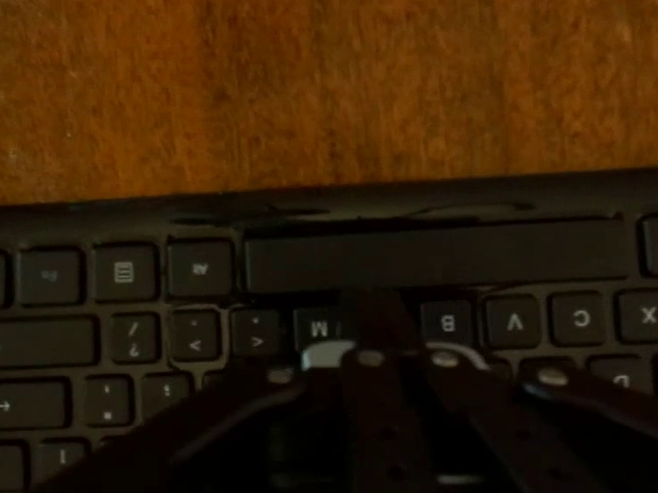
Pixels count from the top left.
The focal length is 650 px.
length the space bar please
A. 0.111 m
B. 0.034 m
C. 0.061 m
A

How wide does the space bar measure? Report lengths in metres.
0.017 m.

